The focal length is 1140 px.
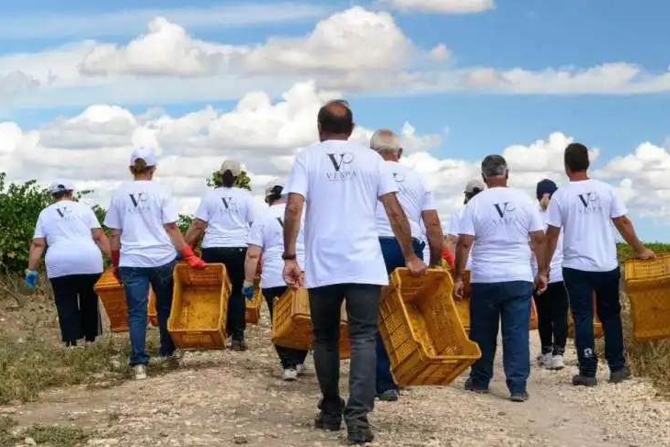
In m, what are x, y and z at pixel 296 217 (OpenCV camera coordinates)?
(-0.24, -0.04, 7.16)

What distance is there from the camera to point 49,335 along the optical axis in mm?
15405

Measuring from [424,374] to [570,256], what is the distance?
9.87ft

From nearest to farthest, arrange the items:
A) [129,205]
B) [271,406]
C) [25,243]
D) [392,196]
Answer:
[392,196] < [271,406] < [129,205] < [25,243]

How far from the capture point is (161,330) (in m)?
11.6

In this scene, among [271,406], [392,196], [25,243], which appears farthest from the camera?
[25,243]

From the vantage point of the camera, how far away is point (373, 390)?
7268 mm

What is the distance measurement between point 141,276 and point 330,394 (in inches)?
141

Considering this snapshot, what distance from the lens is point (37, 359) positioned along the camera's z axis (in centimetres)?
1143

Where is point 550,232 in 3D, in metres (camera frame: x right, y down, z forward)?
(1.96, 0.08, 10.34)

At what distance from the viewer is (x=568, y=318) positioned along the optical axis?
1282cm

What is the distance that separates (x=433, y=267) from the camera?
330 inches

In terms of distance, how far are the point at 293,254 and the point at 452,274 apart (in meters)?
4.58

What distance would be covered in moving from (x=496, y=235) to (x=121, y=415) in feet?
11.2

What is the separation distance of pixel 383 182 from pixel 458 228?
273cm

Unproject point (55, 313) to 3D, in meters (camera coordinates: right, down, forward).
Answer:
(-4.36, 1.40, 17.85)

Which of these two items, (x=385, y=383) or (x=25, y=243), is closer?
(x=385, y=383)

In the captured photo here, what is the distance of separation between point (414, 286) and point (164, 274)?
3.05 m

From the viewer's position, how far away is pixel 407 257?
7.47 meters

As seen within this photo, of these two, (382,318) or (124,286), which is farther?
(124,286)

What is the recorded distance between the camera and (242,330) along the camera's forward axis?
12.3 metres

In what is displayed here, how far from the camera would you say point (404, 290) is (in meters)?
8.64

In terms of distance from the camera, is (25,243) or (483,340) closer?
(483,340)
